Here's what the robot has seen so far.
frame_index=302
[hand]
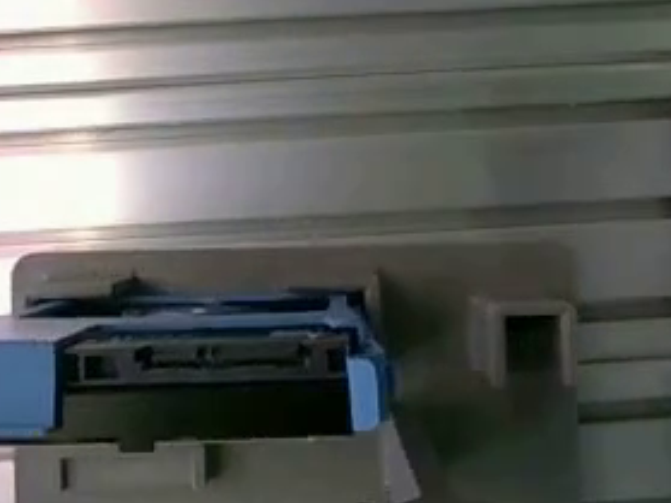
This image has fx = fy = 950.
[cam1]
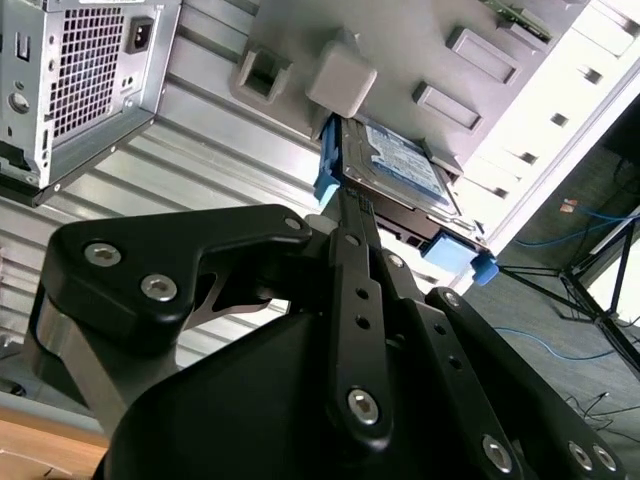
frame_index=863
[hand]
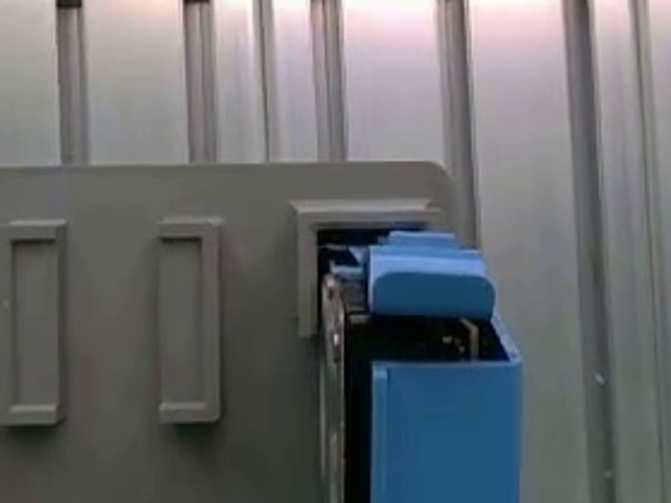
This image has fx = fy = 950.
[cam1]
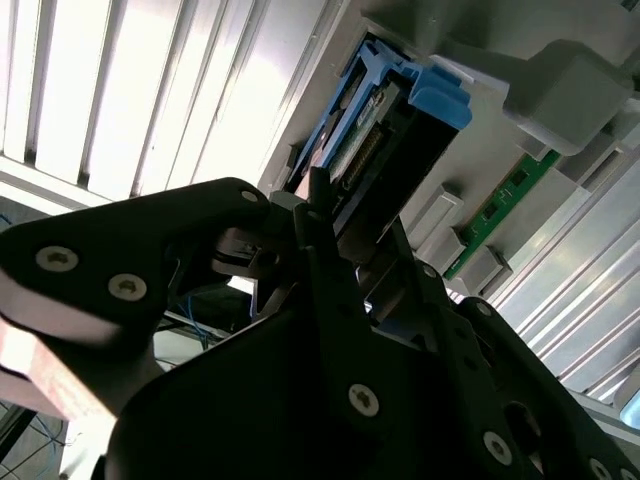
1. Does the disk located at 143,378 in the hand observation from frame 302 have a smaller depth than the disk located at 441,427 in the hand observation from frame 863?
No.
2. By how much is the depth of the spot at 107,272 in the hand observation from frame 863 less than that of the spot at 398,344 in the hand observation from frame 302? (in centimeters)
8.5
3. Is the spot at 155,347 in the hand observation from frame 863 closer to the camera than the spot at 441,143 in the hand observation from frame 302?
Yes.
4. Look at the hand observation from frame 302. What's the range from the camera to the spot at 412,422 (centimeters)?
37.3
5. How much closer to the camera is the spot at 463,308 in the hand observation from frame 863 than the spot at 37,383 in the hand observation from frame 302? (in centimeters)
8.7
